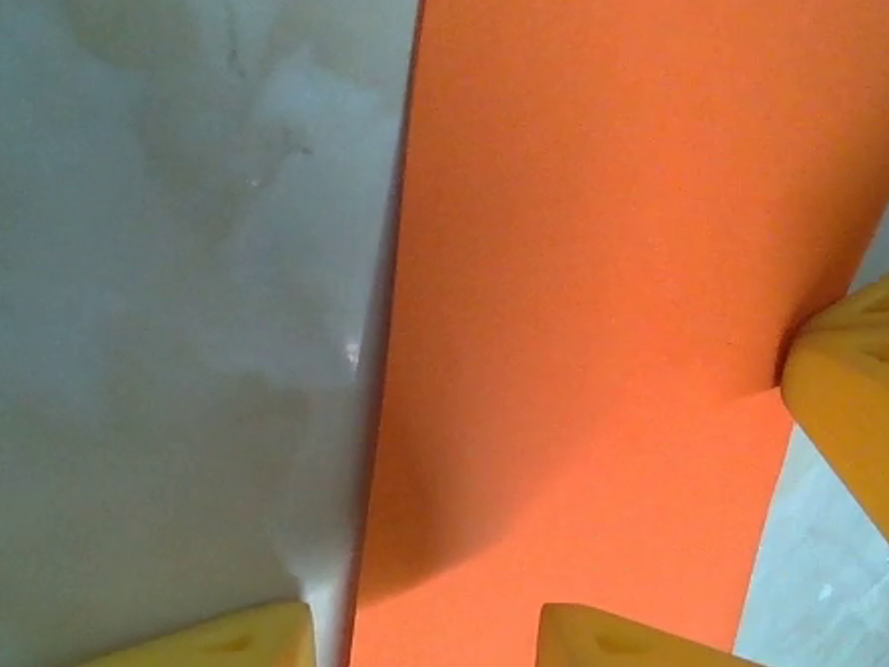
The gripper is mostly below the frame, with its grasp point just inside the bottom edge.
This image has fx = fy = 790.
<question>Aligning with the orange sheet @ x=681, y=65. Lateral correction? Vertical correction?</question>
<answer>Right 3.0cm, up 6.2cm</answer>
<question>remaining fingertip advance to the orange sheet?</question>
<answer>2.9cm</answer>
